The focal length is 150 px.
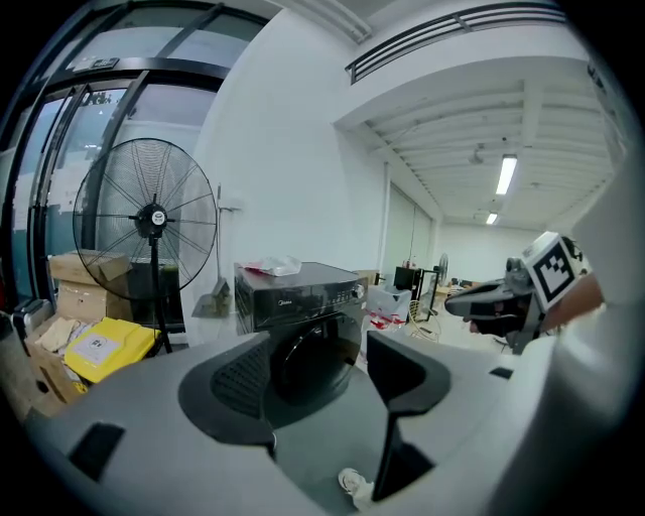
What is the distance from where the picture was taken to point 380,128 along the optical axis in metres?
1.67

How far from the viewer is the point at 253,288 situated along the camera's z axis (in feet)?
1.49

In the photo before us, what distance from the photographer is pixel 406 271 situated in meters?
2.49

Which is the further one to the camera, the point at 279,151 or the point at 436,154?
the point at 436,154

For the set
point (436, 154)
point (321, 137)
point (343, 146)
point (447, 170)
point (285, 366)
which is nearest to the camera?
point (285, 366)

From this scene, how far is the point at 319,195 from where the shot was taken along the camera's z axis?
4.836ft

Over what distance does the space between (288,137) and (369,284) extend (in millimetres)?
2026

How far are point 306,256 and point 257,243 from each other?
1.620 ft

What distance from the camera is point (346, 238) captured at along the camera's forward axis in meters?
1.78

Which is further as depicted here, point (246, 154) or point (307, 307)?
point (246, 154)

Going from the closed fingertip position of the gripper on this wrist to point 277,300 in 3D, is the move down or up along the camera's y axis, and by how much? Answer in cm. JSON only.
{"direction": "down", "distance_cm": 9.0}

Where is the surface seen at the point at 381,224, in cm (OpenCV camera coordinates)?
(93.4, -53.0, 225.1)

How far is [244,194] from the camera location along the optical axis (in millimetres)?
1046

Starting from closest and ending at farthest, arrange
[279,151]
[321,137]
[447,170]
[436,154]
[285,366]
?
[285,366]
[279,151]
[321,137]
[436,154]
[447,170]

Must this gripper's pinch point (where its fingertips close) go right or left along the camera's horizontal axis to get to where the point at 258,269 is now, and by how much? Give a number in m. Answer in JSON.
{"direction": "left", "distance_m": 0.296}

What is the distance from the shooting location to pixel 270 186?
1161mm

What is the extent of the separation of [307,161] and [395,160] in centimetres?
183.2

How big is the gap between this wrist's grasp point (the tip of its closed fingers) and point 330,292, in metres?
0.52

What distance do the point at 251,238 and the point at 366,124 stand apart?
6.879 ft

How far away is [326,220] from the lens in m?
1.56

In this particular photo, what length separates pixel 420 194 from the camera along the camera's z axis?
319.7 cm

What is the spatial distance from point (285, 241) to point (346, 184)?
39.71 inches

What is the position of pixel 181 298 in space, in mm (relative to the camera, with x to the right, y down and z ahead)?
(-995, 290, 842)

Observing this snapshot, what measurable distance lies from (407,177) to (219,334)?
3.66 meters

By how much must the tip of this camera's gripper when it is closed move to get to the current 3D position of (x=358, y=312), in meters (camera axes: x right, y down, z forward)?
(0.188, 0.239, 0.664)

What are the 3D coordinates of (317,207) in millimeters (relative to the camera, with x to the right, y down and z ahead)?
(-35, -513, 1480)
